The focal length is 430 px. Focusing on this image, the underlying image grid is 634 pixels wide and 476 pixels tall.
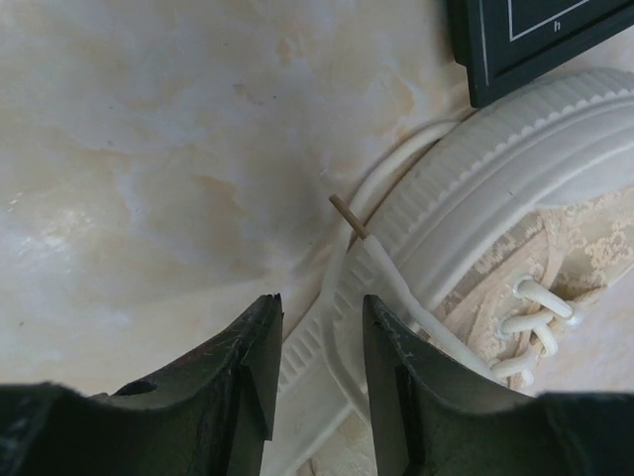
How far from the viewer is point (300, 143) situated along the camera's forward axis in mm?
140

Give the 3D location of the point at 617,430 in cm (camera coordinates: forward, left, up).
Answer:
(3.1, -2.2, -1.4)

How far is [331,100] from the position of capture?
136 mm

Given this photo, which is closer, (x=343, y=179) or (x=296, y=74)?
(x=296, y=74)

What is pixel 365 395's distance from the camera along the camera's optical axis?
14.6 cm

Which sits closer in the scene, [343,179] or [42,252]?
[42,252]

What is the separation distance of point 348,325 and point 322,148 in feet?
0.203

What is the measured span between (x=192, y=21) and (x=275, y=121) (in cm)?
3.5

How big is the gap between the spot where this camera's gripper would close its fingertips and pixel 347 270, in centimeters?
1.6

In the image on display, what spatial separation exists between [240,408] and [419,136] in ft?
0.377

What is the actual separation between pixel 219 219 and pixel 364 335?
0.197 ft

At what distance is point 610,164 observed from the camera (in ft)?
0.420

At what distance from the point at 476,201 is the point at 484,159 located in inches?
0.56

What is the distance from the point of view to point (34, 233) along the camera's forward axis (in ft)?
0.402

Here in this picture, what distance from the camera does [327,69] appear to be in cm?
13.1

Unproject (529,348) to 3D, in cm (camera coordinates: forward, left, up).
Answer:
(15.3, -7.8, -4.0)

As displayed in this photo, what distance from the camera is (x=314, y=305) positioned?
176mm

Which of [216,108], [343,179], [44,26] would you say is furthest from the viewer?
[343,179]

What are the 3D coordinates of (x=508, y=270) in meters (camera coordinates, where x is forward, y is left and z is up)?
(0.136, -0.062, -0.010)

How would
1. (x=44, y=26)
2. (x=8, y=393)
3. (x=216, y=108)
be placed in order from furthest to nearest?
(x=216, y=108), (x=44, y=26), (x=8, y=393)

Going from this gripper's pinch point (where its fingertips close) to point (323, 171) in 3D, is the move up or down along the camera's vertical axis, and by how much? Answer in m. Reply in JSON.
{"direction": "up", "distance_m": 0.045}

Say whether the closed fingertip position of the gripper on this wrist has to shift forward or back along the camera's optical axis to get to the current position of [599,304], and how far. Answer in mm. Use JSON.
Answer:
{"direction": "forward", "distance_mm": 139}

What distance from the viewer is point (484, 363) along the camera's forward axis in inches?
5.68

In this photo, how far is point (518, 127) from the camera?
0.435 feet

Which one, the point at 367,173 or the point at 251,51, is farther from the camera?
the point at 367,173

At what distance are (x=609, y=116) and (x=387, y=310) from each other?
0.305 feet

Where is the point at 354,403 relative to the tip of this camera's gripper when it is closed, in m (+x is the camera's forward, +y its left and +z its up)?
(-0.004, -0.012, -0.035)
